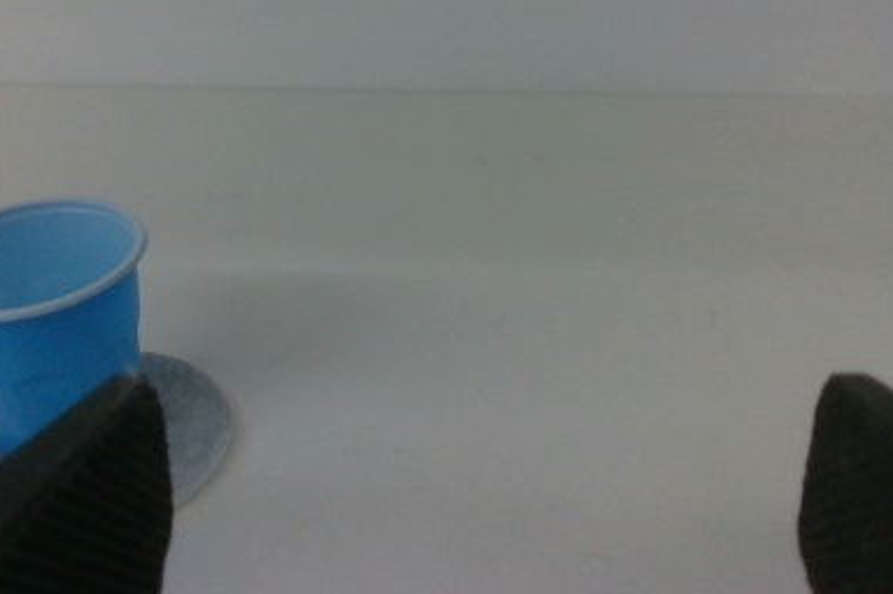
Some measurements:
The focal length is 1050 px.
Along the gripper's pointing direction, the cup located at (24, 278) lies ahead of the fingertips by 22.2 cm.
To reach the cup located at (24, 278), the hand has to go left.
